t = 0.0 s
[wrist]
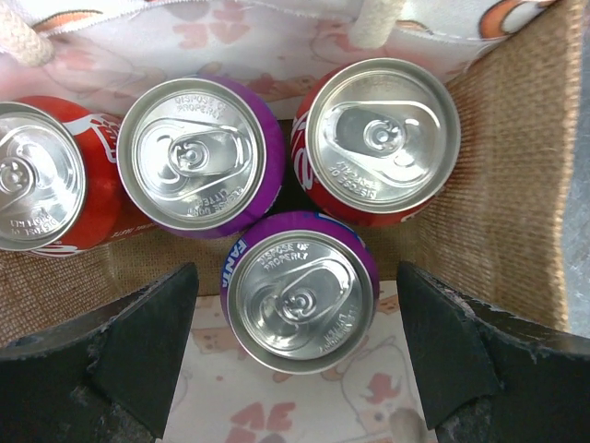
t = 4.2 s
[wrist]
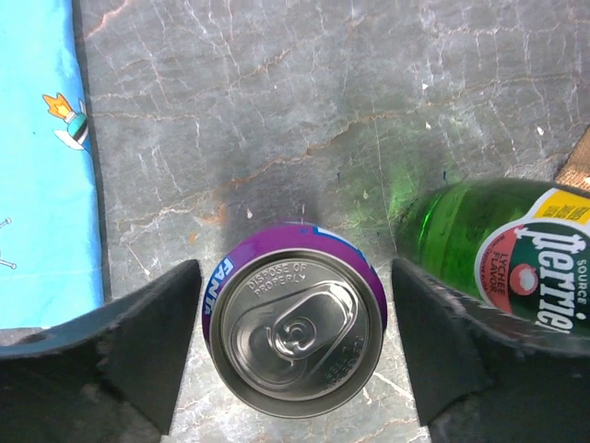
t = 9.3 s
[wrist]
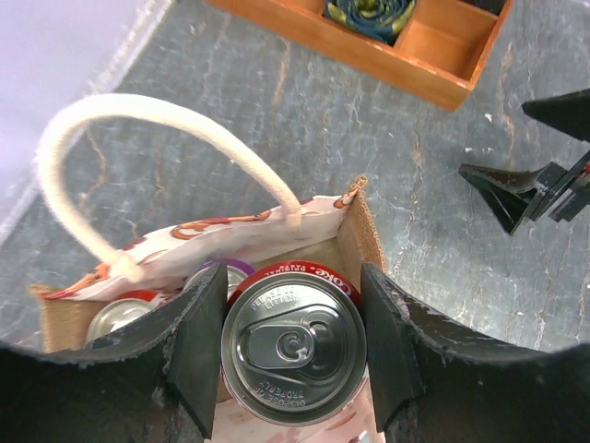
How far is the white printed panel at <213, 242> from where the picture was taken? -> About 0.269 m
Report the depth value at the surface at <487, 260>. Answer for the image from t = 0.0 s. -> About 0.116 m
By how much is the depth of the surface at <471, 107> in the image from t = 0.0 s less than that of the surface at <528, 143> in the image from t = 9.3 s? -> 0.272 m
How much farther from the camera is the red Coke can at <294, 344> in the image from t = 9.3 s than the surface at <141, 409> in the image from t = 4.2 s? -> 0.029 m
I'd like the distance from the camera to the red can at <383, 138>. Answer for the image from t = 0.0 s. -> About 0.123 m
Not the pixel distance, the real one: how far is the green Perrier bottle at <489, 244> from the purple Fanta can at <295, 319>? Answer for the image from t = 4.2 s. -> About 0.072 m
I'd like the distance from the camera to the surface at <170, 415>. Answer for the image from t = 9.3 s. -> About 0.078 m
